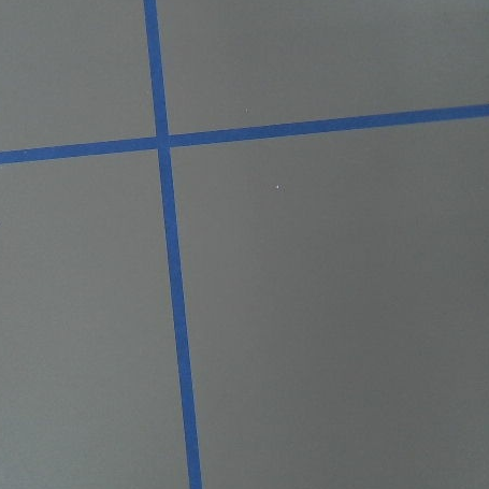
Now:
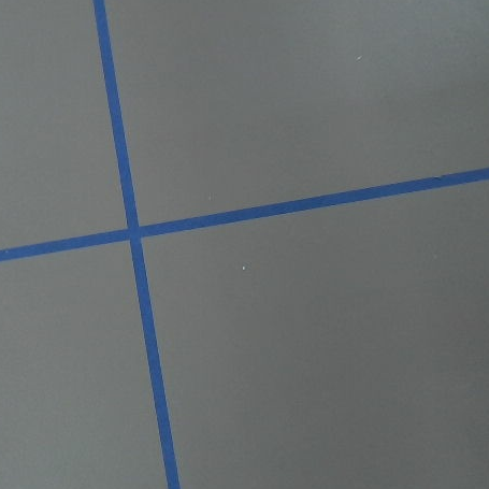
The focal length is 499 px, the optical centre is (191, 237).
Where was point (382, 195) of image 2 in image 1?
[430, 119]
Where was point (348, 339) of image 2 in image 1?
[381, 268]
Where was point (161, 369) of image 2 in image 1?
[183, 287]
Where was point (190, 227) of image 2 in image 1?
[223, 139]
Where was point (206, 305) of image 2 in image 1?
[235, 224]
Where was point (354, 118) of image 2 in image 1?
[407, 34]
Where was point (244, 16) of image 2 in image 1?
out of view
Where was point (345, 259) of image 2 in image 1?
[385, 185]
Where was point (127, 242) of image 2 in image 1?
[155, 151]
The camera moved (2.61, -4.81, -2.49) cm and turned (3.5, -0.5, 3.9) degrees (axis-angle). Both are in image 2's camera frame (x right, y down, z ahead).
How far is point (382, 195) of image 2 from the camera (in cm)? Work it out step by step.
Same point in image 1: (430, 119)
Lens distortion: small
Without the rotation = (430, 119) rotated by (-3.5, 0.5, -3.9) degrees = (425, 134)
Disparity in y = 134 - 195 = -61 px
Pixels from centre = 134 - 237 = -103 px
Depth = (focal length * move down - pixels from centre * move ahead) / disparity = (499 * (-4.81) - (-103) * (-2.49)) / (-61) = (-2400.19 - 256.47) / (-61) = -2656.66 / (-61) = 43.6 cm
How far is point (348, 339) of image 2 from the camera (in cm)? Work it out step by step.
Same point in image 1: (381, 268)
Lens distortion: small
Without the rotation = (381, 268) rotated by (-3.5, 0.5, -3.9) degrees = (390, 286)
Disparity in y = 286 - 339 = -53 px
Pixels from centre = 286 - 237 = 49 px
Depth = (focal length * move down - pixels from centre * move ahead) / disparity = (499 * (-4.81) - 49 * (-2.49)) / (-53) = (-2400.19 - (-122.01)) / (-53) = -2278.18 / (-53) = 43.0 cm
